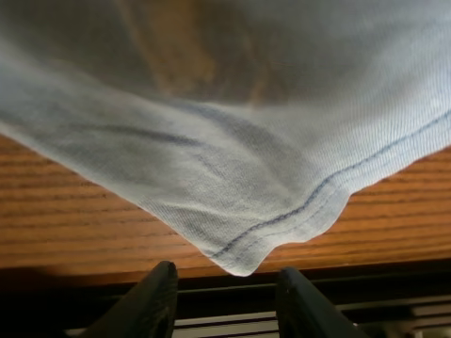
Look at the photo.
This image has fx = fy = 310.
lateral and vertical end effector move to the pale blue cloth @ (392, 73): 4 cm right; 6 cm up.
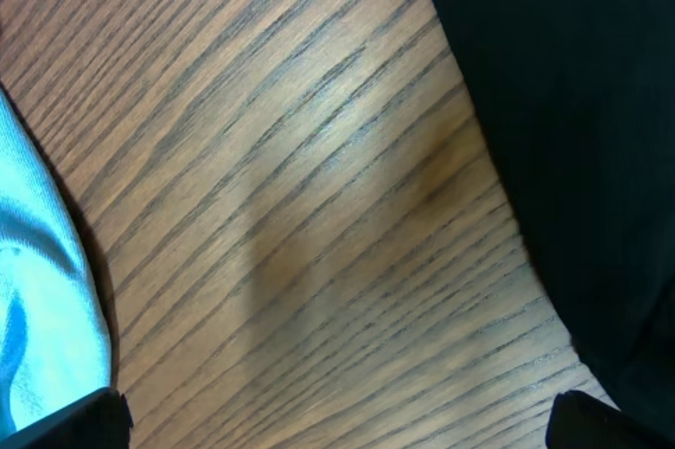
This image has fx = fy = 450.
lateral and vertical end effector move to the black fabric @ (628, 89): 8 cm right; 6 cm up.
